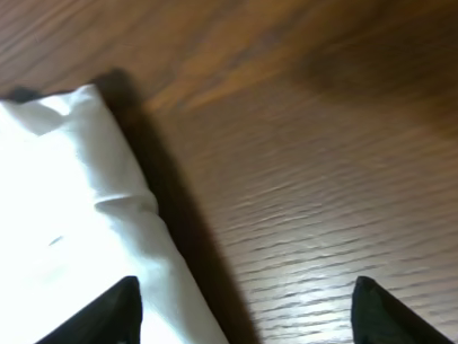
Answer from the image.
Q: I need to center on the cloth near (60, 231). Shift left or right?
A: left
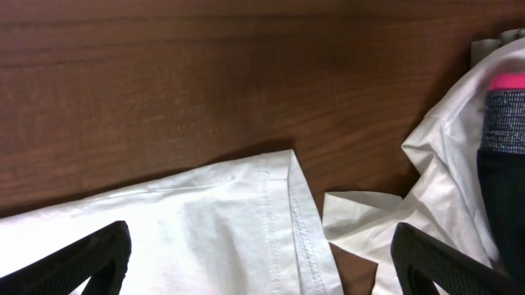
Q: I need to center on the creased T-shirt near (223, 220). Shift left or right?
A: left
